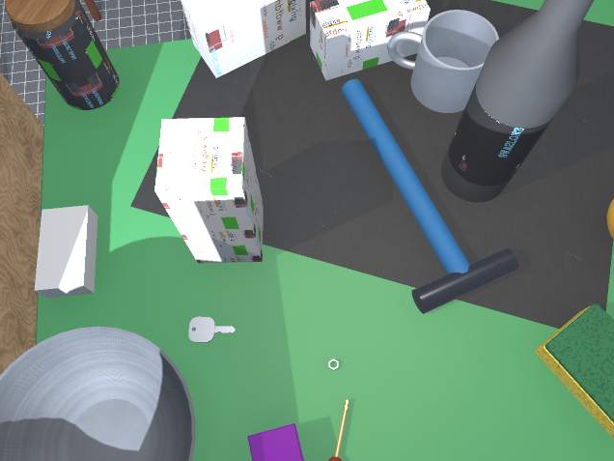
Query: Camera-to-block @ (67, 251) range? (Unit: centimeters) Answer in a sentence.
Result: The camera is 57.2 cm from the block @ (67, 251).
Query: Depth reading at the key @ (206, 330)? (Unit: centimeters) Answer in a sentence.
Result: The key @ (206, 330) sits about 56.4 cm away.
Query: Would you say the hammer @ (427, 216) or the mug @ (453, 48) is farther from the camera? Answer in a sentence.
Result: The mug is the more distant one.
